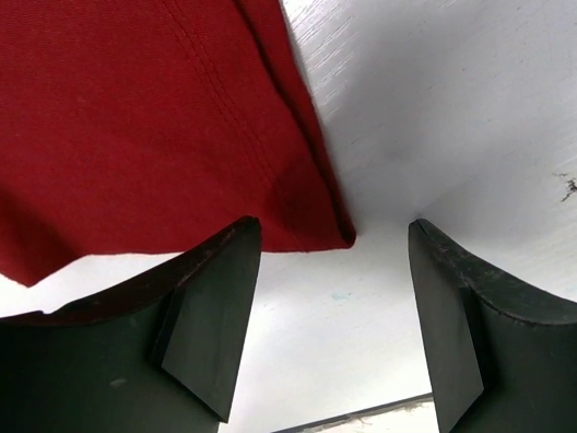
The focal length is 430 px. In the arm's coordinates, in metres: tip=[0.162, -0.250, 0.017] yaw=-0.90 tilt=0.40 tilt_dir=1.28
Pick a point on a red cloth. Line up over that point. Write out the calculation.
Red cloth: at (156, 121)
Spot straight below the gripper: (333, 219)
Error right in the image ≈ -0.063 m
Error up in the image ≈ 0.032 m
Image right, in the arm's axes = (cos(yaw), sin(yaw)) = (cos(-0.90), sin(-0.90)) = (0.622, -0.783)
Image up, in the arm's axes = (-sin(yaw), cos(yaw)) = (0.783, 0.622)
Move = error right × image right + error up × image up = -0.063 × (0.622, -0.783) + 0.032 × (0.783, 0.622) = (-0.014, 0.069) m
Target = tip + move = (0.162, -0.250) + (-0.014, 0.069) = (0.148, -0.181) m
Length of the move = √((-0.014)² + 0.069²) = 0.070 m
Lined up already (within 0.02 m)? 0.070 ≥ 0.02, so no
